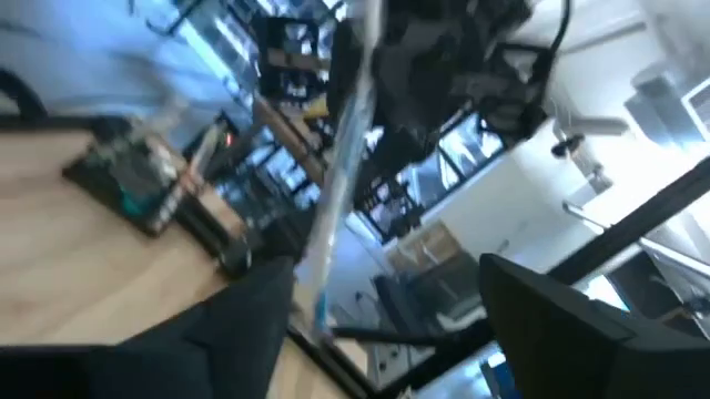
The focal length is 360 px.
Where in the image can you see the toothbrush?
(332,200)

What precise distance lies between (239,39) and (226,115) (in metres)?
2.33

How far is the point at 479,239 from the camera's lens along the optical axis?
14.905 ft

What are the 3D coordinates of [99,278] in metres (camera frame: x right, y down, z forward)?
(-0.311, 0.092, 0.429)

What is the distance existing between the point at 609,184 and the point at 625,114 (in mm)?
862

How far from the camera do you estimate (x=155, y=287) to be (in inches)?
19.31

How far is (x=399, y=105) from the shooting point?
7.61 inches

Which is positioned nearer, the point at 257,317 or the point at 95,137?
the point at 257,317

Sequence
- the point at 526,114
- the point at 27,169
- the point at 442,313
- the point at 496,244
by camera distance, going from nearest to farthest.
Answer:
the point at 526,114 < the point at 27,169 < the point at 442,313 < the point at 496,244

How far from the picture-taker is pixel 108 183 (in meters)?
0.50

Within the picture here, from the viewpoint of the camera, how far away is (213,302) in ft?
0.24

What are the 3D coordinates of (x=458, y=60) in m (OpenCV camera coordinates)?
(0.060, -0.085, 0.213)

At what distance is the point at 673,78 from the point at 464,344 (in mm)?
3665

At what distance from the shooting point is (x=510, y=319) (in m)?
0.09

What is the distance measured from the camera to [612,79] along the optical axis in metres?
3.51

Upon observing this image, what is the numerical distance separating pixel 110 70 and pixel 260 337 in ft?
10.45

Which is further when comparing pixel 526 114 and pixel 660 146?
pixel 660 146

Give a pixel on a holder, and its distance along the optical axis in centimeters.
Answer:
(127, 182), 48.9 centimeters

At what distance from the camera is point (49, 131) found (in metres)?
0.52
